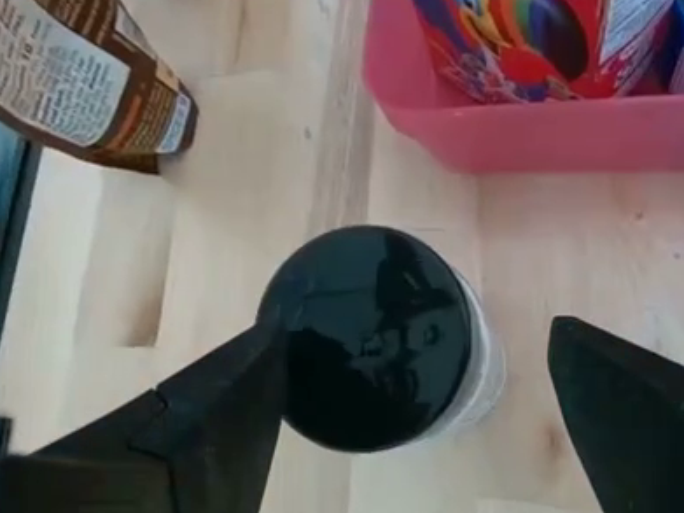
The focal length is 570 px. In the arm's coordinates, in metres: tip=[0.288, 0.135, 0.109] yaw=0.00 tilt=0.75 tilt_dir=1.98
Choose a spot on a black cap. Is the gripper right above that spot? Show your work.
Black cap: pixel (368, 345)
Spot straight below the gripper: (416, 339)
Offset right in the image ≈ -0.008 m
Offset up in the image ≈ -0.001 m
Image right, in the arm's axes = (cos(yaw), sin(yaw)) = (cos(0.00), sin(0.00)) = (1.000, 0.000)
Image up, in the arm's axes = (-sin(yaw), cos(yaw)) = (0.000, 1.000)
Move = offset right × image right + offset up × image up = -0.008 × (1.000, 0.000) + (-0.001) × (0.000, 1.000) = (-0.008, -0.001) m
New position = tip + move = (0.288, 0.135) + (-0.008, -0.001) = (0.280, 0.134) m
Distance to move = √((-0.008)² + (-0.001)²) = 0.008 m
Lined up (within 0.02 m)? 0.008 < 0.02, so yes
